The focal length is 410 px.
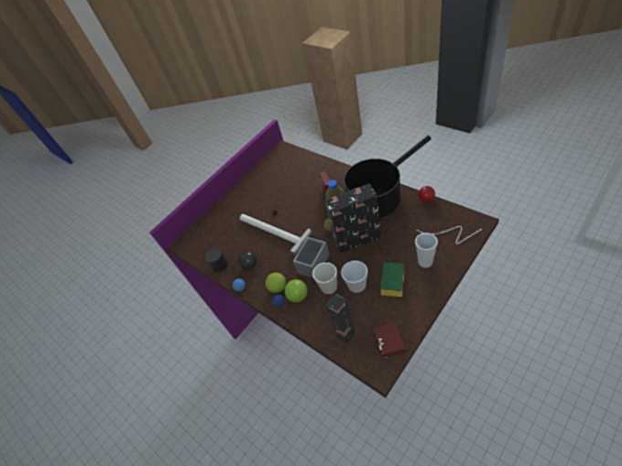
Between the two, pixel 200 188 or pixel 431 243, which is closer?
pixel 431 243

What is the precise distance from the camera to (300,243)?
1473 millimetres

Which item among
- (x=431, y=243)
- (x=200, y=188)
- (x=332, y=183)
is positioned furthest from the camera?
(x=200, y=188)

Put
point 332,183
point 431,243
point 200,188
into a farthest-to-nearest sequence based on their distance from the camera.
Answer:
point 200,188 > point 332,183 > point 431,243

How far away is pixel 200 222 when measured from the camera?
1.678 meters

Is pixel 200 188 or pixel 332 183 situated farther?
pixel 200 188

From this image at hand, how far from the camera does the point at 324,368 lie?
2.045m

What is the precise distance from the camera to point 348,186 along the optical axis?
1.566 m

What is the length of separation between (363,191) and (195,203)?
713 mm

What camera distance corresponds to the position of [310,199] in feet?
5.371

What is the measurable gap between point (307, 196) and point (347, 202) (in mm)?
385

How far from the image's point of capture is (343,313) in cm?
111.0

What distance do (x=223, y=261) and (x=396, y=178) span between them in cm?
70.0

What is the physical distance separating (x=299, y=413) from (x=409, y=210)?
3.645ft

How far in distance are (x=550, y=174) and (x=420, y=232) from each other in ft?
5.217

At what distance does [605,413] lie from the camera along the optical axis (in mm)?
1694

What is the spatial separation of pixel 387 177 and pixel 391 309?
0.551 meters

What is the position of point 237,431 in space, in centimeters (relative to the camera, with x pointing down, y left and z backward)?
(94.7, 34.9, -193.1)

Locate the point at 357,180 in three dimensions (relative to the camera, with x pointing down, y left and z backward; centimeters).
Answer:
(-20.1, -18.0, -160.3)

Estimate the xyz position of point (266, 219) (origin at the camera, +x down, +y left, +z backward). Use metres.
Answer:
(-0.054, 0.175, -1.615)

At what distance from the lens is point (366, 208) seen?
1313mm

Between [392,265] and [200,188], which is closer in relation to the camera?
[392,265]

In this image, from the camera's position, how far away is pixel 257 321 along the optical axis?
228.9 centimetres
